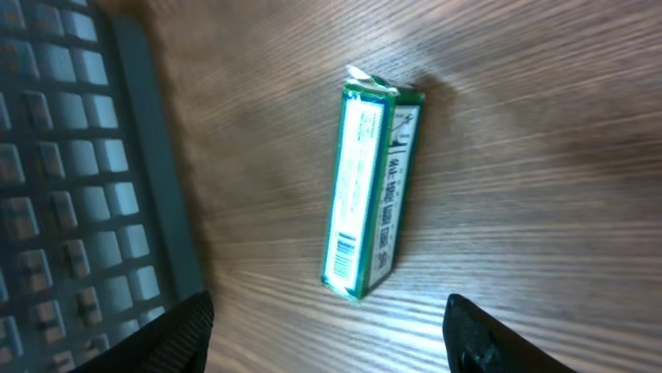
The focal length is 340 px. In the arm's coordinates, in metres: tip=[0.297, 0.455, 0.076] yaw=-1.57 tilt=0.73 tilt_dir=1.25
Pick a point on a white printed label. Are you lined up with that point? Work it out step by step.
White printed label: at (405, 119)
Going straight down, the gripper lands at: (443, 231)
Offset right in the image ≈ -0.014 m
Offset up in the image ≈ 0.051 m
Image right, in the arm's axes = (cos(yaw), sin(yaw)) = (cos(-1.57), sin(-1.57)) = (0.001, -1.000)
Image up, in the arm's axes = (-sin(yaw), cos(yaw)) = (1.000, 0.001)
Move = offset right · image right + offset up · image up = -0.014 · (0.001, -1.000) + 0.051 · (1.000, 0.001) = (0.051, 0.014) m
Goal = tip + move = (0.297, 0.455) + (0.051, 0.014) = (0.348, 0.469) m
Distance to move = √(0.051² + 0.014²) = 0.053 m
Lined up (within 0.02 m)? 0.053 ≥ 0.02, so no
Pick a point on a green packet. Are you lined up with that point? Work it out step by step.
Green packet: at (383, 104)
Going straight down, the gripper lands at: (443, 231)
Offset right in the image ≈ -0.015 m
Offset up in the image ≈ 0.057 m
Image right, in the arm's axes = (cos(yaw), sin(yaw)) = (cos(-1.57), sin(-1.57)) = (0.001, -1.000)
Image up, in the arm's axes = (-sin(yaw), cos(yaw)) = (1.000, 0.001)
Move = offset right · image right + offset up · image up = -0.015 · (0.001, -1.000) + 0.057 · (1.000, 0.001) = (0.057, 0.015) m
Goal = tip + move = (0.297, 0.455) + (0.057, 0.015) = (0.354, 0.470) m
Distance to move = √(0.057² + 0.015²) = 0.059 m
Lined up (within 0.02 m)? 0.059 ≥ 0.02, so no
